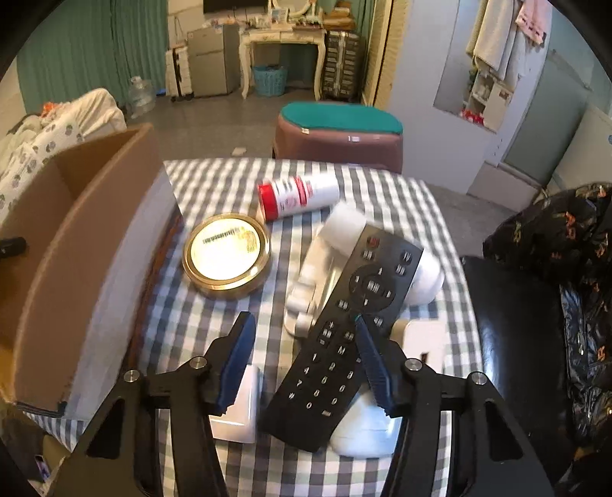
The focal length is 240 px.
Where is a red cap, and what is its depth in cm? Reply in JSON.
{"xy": [268, 201], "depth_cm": 21.1}
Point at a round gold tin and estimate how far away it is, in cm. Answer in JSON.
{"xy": [226, 254], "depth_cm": 18.1}
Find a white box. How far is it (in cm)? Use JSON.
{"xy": [240, 405], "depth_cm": 11.9}
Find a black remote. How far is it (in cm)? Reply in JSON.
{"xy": [344, 337], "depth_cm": 12.8}
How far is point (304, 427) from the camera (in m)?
0.115
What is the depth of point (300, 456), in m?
0.117
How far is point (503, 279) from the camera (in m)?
0.280
